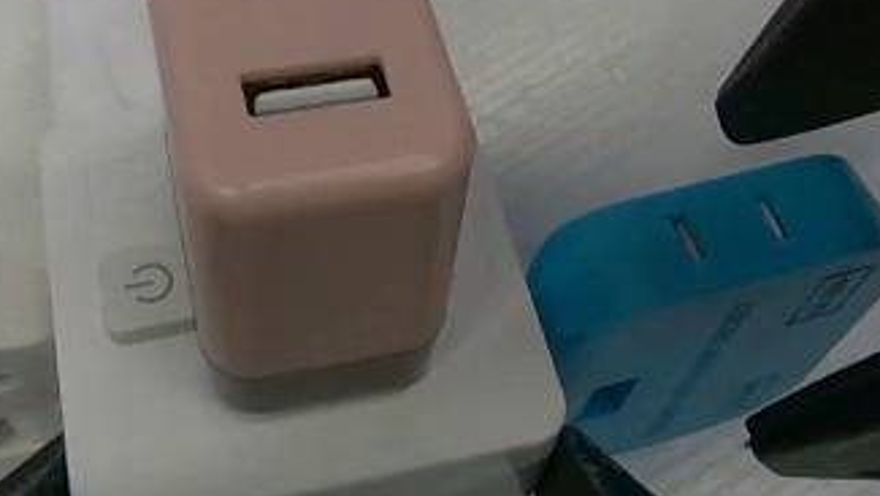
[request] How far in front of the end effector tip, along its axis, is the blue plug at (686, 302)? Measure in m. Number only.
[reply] 0.007
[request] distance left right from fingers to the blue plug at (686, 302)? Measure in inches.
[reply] 1.8 to the right
